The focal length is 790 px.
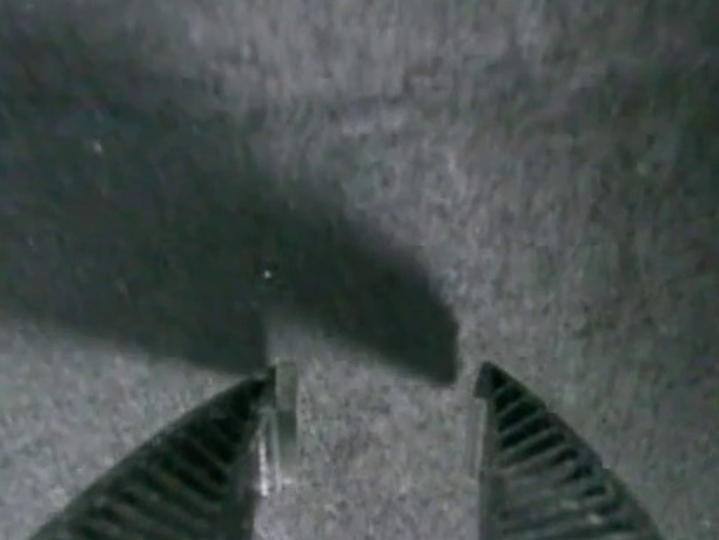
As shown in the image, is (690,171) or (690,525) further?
(690,525)

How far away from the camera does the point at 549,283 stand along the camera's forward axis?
121 mm

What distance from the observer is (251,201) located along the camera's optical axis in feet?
0.38

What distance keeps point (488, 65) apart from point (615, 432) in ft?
0.22

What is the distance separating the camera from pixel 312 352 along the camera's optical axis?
12.8 cm

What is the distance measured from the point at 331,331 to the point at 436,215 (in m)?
0.03

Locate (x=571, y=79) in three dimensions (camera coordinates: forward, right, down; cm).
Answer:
(10.7, 2.9, -2.6)

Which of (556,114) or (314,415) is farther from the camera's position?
(314,415)

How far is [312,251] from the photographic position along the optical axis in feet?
0.39

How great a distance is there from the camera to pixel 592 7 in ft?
0.34

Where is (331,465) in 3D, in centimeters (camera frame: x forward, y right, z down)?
(13.9, -0.5, 3.4)

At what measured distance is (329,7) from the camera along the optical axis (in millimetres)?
103

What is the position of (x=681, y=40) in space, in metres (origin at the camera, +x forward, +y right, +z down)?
(0.104, 0.042, -0.030)

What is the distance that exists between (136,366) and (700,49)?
9.6cm

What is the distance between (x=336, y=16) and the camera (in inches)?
4.08

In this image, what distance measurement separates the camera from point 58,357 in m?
0.13

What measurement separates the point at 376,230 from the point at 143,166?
3.5cm

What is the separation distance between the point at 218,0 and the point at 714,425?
10.3 centimetres

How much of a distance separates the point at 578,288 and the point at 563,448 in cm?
2.9

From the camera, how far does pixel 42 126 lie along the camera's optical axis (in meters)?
0.11
